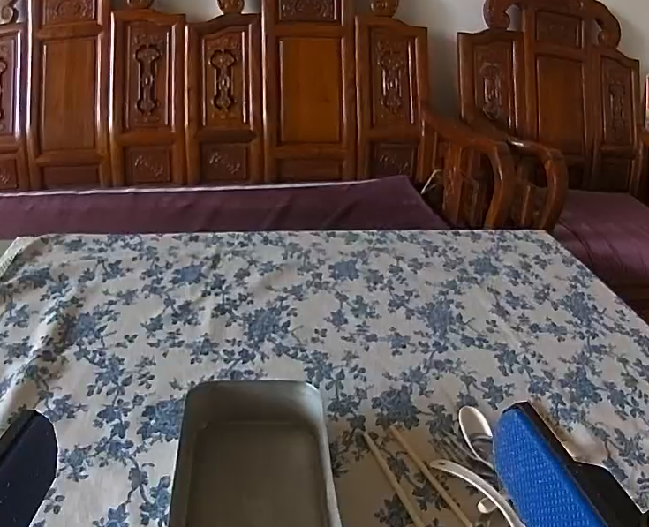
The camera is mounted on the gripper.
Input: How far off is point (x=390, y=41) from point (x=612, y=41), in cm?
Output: 80.2
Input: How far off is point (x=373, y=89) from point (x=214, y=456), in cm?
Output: 127.9
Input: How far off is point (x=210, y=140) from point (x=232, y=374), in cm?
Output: 105.3
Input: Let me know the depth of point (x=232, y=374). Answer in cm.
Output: 58.3
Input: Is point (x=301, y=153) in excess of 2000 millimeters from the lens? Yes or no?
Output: no
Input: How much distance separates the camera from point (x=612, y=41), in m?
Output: 1.557
